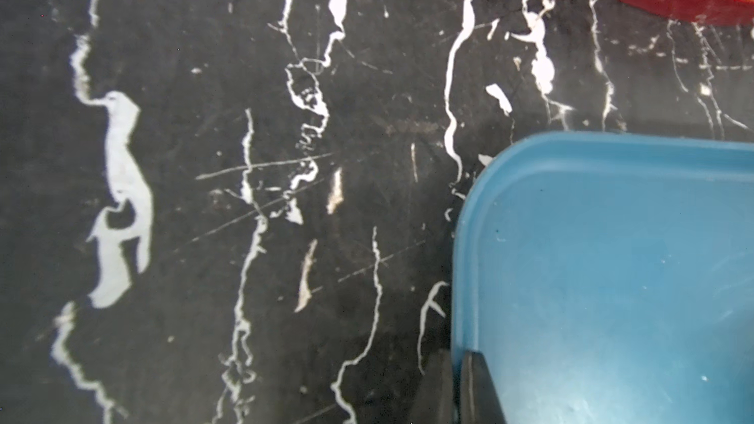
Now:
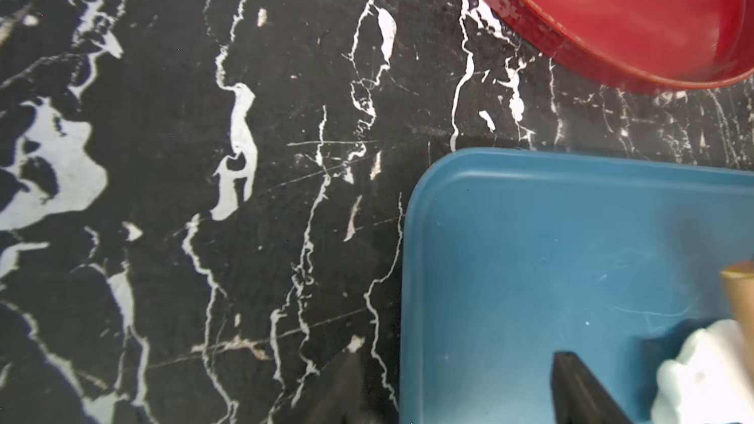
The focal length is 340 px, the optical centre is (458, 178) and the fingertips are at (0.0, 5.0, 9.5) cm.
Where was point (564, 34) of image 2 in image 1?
out of view
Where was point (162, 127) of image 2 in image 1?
out of view
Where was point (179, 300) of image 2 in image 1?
out of view
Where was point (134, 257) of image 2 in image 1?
out of view
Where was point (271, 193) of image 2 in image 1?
[179, 255]
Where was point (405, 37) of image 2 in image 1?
out of view
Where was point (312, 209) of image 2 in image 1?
[244, 272]
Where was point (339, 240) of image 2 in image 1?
[288, 312]
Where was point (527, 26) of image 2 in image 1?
out of view
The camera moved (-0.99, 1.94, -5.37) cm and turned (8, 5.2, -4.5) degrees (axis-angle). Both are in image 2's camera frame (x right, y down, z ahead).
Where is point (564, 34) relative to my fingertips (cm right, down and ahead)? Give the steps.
In image 1: out of view, so can't triangulate
Estimated depth ~ 16.8 cm
Right of the camera ~ 5.2 cm
Down from the camera ~ -6.7 cm
From the fingertips = (right, down, depth) - fingertips = (5.2, -6.7, 16.8) - (0.0, 5.0, 9.5) = (5.2, -11.7, 7.3) cm
Is that point where the fingertips would close? no
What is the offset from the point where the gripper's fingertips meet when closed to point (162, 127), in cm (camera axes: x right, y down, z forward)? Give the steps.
In image 1: out of view, so can't triangulate
Estimated depth ~ 12.7 cm
Right of the camera = (x - centre x) * depth / focal length = (162 - 458) * 12.7 / 340 = -11.1 cm
Down from the camera = (y - centre y) * depth / focal length = (127 - 178) * 12.7 / 340 = -1.9 cm
From the fingertips = (right, down, depth) - fingertips = (-11.1, -1.9, 12.7) - (0.0, 5.0, 9.5) = (-11.1, -6.9, 3.2) cm
Is that point where the fingertips would close? no
